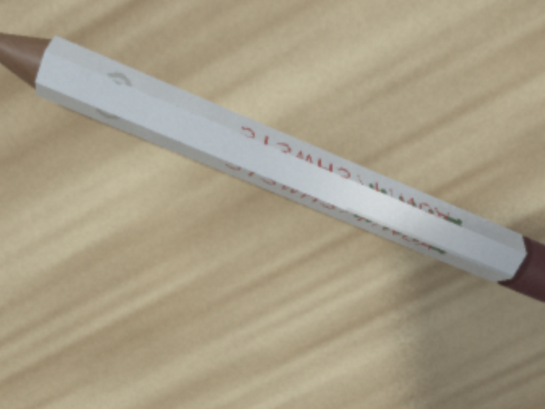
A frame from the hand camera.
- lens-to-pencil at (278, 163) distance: 91 mm.
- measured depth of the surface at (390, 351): 110 mm.
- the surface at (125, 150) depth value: 96 mm.
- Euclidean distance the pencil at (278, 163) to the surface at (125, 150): 23 mm.
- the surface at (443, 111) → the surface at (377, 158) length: 12 mm.
